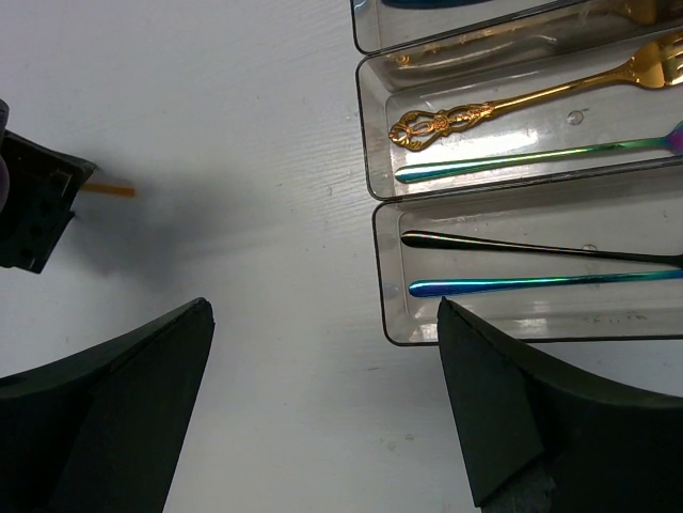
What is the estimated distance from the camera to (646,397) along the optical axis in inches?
2.75

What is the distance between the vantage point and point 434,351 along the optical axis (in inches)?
11.09

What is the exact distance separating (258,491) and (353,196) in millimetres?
246

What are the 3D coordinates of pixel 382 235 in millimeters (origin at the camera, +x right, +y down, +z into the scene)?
(28, -19, 288)

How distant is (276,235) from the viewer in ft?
1.032

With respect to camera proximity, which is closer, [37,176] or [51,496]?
[51,496]

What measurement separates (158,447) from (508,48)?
273 mm

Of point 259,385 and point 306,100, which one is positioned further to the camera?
point 259,385

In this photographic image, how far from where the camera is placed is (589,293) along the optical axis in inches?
9.71

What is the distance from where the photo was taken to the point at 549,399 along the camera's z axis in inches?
2.80

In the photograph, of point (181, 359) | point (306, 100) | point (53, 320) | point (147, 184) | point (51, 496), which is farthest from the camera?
point (53, 320)

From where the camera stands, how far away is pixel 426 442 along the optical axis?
0.943 ft

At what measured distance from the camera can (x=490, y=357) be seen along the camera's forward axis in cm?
9.8

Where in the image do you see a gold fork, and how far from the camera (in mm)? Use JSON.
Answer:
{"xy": [512, 102], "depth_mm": 253}

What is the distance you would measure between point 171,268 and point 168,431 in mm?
258

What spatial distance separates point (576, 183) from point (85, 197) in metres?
0.393

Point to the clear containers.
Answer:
(393, 267)

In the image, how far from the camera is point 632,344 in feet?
0.796

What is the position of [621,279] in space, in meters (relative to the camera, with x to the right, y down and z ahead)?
(0.163, 0.010, 0.240)
